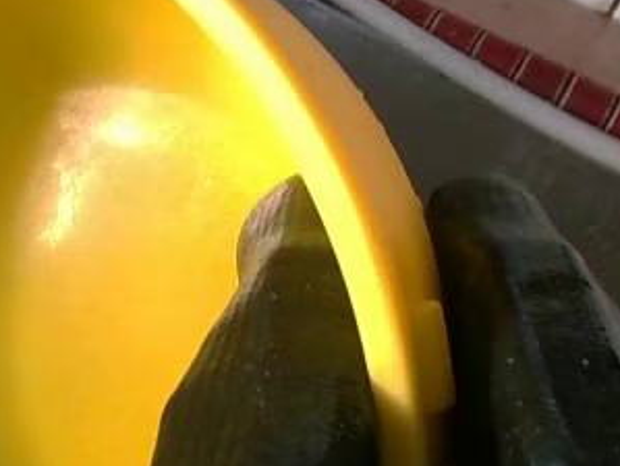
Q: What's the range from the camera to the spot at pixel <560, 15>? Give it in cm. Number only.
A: 35.8
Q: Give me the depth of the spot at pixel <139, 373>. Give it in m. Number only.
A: 0.134
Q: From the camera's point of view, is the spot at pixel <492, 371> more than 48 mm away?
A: Yes
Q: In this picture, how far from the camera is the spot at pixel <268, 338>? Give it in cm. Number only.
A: 6.3
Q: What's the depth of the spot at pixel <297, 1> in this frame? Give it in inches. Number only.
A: 13.0
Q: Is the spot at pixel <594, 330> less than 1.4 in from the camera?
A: No
